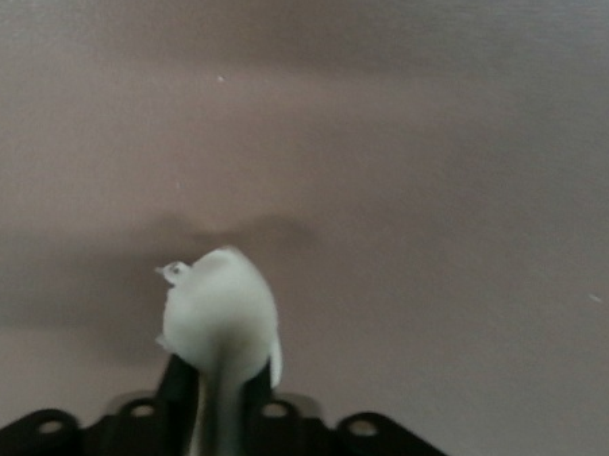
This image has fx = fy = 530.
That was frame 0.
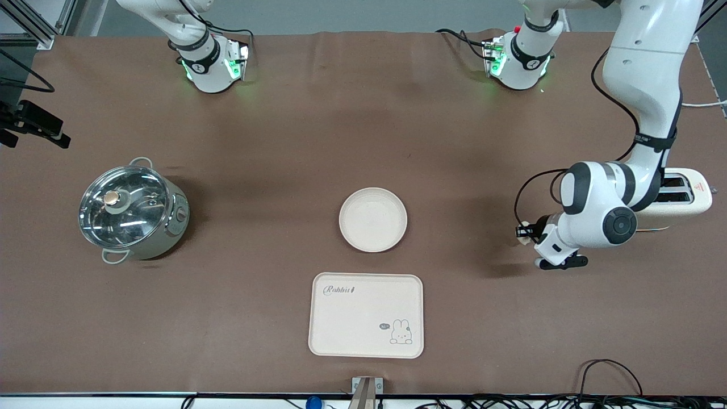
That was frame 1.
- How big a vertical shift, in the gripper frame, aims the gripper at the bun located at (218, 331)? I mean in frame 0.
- up by 2.8 cm
